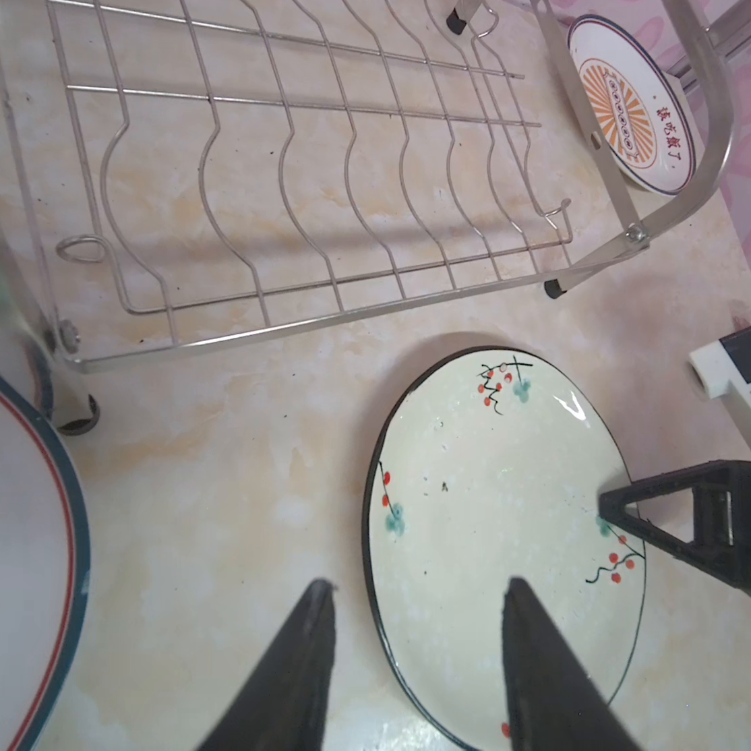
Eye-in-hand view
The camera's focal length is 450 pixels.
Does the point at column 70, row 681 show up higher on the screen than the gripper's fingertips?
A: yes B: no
B
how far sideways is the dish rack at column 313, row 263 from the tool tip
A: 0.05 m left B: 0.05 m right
A
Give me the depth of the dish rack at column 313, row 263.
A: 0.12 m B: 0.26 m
B
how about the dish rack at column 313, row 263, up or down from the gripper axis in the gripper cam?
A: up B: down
A
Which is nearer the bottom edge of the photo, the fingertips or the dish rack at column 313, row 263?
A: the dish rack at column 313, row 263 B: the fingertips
B
